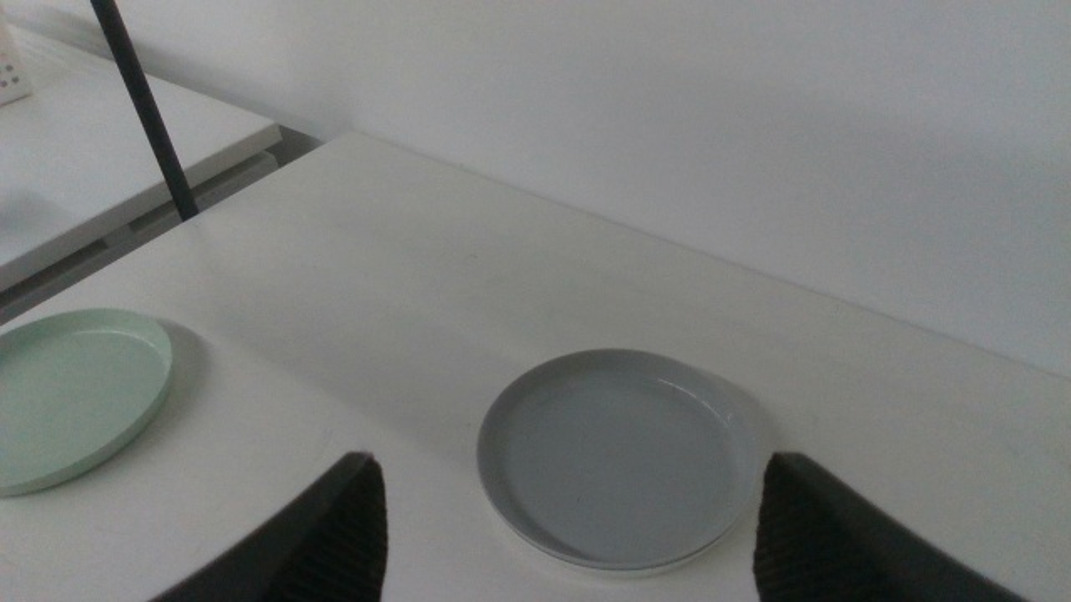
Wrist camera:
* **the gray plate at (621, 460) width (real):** 182 mm
